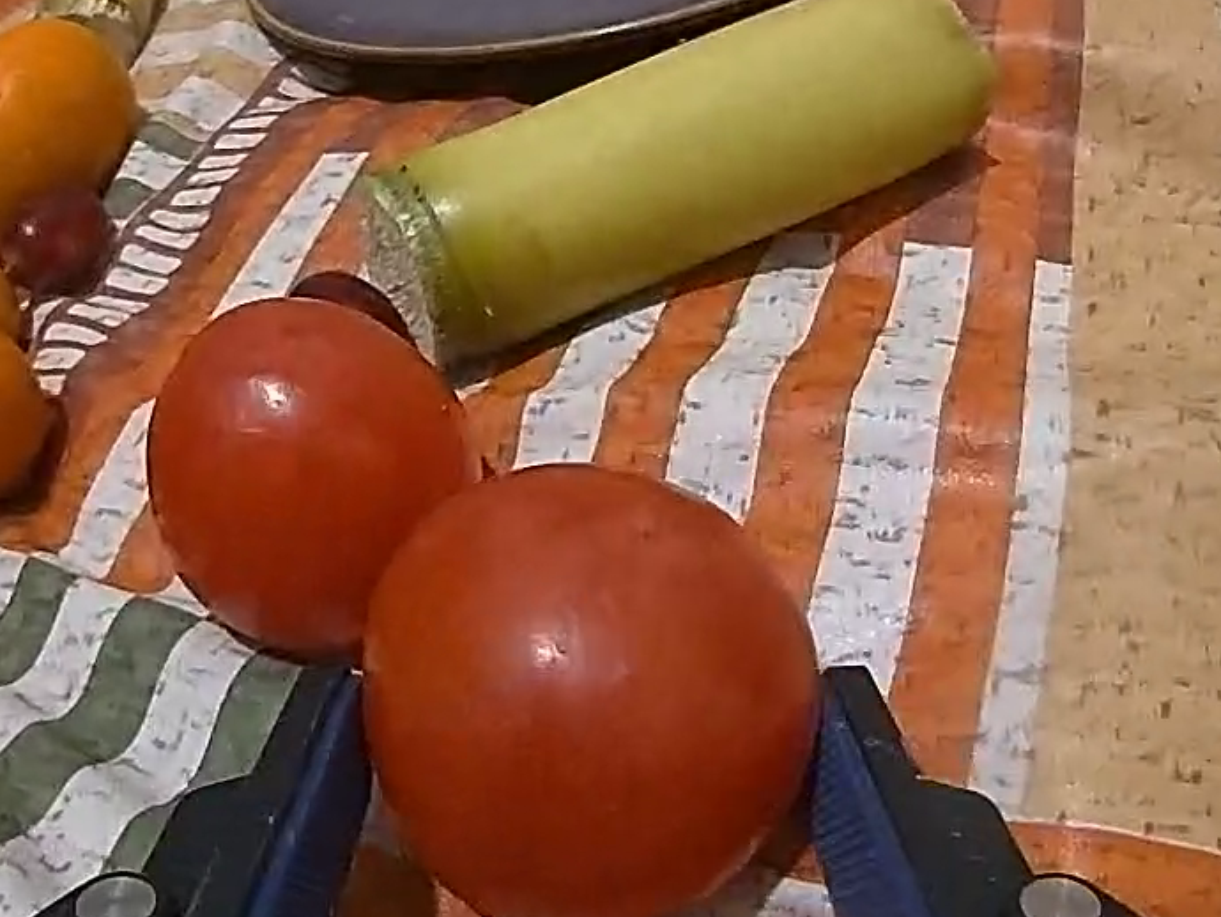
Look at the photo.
1. Counting objects from the left edge of the photo, would the red fruit @ (62, 236) be counted before the red tomato @ (584, 661)?
yes
2. If the red fruit @ (62, 236) must leave the photo by the nearest side, which way does it travel, left or right?
left
3. Dragging both straight at the camera, does the red tomato @ (584, 661) reach it before the red fruit @ (62, 236)?
yes
